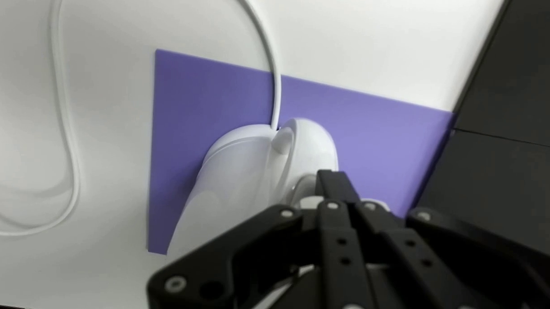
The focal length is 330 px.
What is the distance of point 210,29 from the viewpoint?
29.7cm

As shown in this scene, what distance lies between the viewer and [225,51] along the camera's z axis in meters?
0.305

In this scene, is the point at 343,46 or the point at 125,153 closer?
the point at 343,46

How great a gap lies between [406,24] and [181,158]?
25.6 centimetres

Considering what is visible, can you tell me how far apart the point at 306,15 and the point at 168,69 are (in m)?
0.138

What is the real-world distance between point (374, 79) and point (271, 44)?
3.98 inches

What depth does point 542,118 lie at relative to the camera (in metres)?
0.315

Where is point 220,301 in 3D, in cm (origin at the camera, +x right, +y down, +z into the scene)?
(-1.4, 3.9, 8.7)

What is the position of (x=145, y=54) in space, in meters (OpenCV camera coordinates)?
(-0.122, -0.094, 0.310)

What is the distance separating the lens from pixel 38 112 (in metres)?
0.343

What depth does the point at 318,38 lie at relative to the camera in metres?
0.296

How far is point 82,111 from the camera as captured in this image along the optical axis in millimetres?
340

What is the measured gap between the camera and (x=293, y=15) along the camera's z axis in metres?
0.288

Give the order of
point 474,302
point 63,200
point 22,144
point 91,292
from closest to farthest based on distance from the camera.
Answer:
point 474,302
point 22,144
point 63,200
point 91,292

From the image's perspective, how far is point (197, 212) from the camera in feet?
0.810

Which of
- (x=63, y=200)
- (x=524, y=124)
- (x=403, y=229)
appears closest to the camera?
(x=403, y=229)

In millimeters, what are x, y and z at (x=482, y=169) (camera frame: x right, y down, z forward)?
(214, 16, 342)

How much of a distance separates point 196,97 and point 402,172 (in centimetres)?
22.9

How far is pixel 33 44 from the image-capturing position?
0.311 metres

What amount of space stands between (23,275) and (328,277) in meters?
0.538

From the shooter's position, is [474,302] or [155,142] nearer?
[474,302]

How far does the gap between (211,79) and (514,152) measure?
1.014 ft

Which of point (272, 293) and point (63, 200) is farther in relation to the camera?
point (63, 200)
